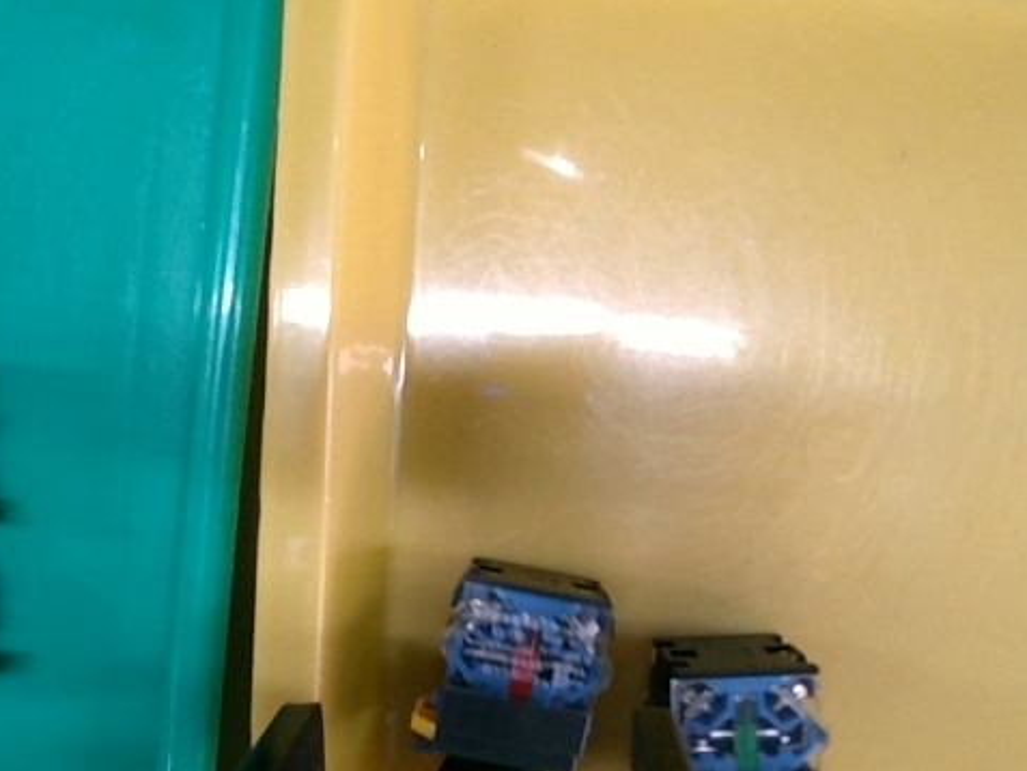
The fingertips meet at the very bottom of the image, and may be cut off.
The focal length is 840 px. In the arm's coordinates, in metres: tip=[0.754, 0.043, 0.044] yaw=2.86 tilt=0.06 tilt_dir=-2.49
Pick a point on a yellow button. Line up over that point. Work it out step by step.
Yellow button: at (500, 759)
Where the gripper would land: (483, 718)
Offset right in the picture ≈ 0.004 m
Offset up in the picture ≈ -0.009 m
Picture right, in the arm's axes = (cos(yaw), sin(yaw)) = (cos(2.86), sin(2.86)) = (-0.961, 0.278)
Picture up, in the arm's axes = (-sin(yaw), cos(yaw)) = (-0.278, -0.961)
Move = offset right × picture right + offset up × picture up = 0.004 × (-0.961, 0.278) + (-0.009) × (-0.278, -0.961) = (-0.001, 0.010) m
Target = tip + move = (0.754, 0.043) + (-0.001, 0.010) = (0.753, 0.053) m
Length of the move = √((-0.001)² + 0.010²) = 0.010 m
Lined up before the move (within 0.02 m)? 0.010 < 0.02, so yes
